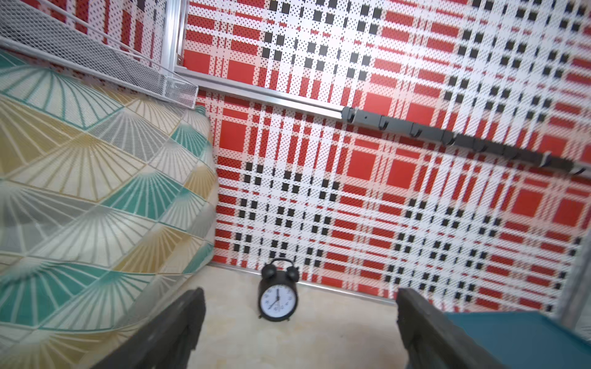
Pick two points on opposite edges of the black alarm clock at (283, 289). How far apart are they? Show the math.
True size ≈ 8.1 cm
Opposite edges: (258, 288), (297, 290)
Apparent size = √((297 - 258)² + (290 - 288)²) = 39 px
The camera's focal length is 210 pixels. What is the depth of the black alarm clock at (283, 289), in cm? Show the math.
Depth = focal length · true size / apparent size = 210 · 8.1 / 39 = 43.6 cm
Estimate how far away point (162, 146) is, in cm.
33.5
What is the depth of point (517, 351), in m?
0.181
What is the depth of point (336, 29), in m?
0.518
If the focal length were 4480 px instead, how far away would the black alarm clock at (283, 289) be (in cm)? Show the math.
Depth = focal length · true size / apparent size = 4480 · 8.1 / 39 = 930.5 cm
